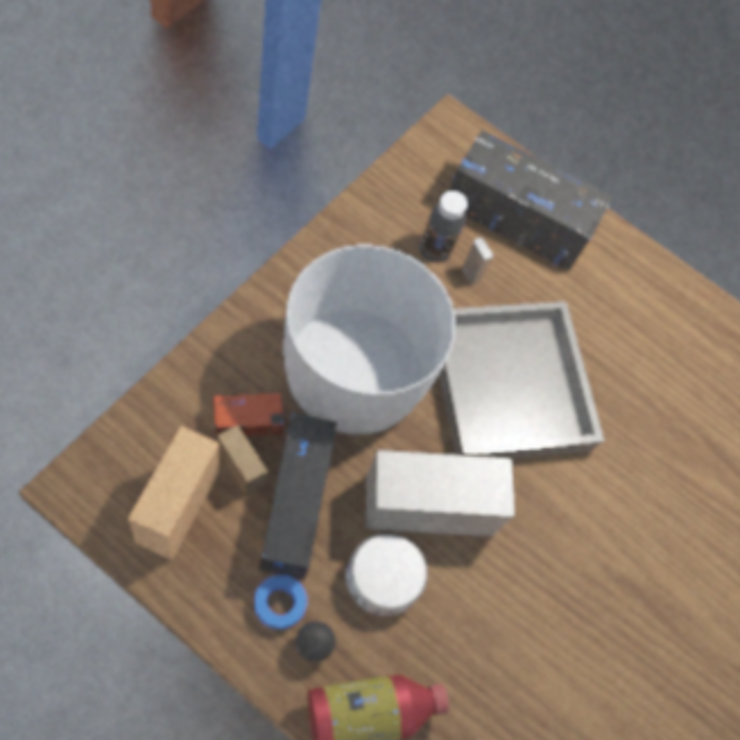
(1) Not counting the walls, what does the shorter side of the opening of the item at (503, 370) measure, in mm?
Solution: 156 millimeters
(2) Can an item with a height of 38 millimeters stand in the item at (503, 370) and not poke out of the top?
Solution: no
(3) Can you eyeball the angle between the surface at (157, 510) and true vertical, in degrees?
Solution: 90°
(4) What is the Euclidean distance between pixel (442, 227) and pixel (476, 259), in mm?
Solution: 60 millimeters
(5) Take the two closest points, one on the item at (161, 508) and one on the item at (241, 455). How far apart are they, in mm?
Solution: 12 millimeters
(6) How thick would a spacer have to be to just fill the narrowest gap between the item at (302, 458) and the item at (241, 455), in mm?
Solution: 14 millimeters
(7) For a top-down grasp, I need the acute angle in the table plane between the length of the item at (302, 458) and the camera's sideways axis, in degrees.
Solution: 81°
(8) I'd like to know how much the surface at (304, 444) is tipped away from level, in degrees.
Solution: 0°
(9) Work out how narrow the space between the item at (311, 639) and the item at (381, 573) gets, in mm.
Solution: 45 millimeters
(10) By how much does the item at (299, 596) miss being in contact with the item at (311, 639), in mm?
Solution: 8 millimeters
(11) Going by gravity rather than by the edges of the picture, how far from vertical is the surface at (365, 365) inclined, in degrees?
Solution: 90°
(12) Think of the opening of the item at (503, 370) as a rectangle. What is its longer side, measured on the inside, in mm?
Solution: 174 millimeters
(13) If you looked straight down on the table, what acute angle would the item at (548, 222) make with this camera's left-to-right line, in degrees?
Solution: 28°
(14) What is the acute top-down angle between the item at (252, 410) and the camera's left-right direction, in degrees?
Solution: 7°
